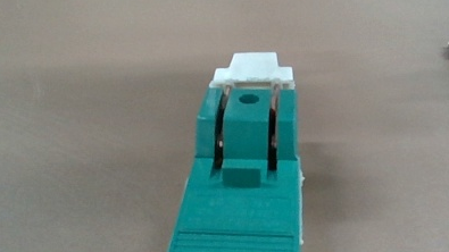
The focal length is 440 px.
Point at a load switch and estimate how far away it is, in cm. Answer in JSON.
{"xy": [235, 235], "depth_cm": 14.5}
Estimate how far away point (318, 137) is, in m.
0.249
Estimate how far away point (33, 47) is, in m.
0.373
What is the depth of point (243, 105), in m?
0.185
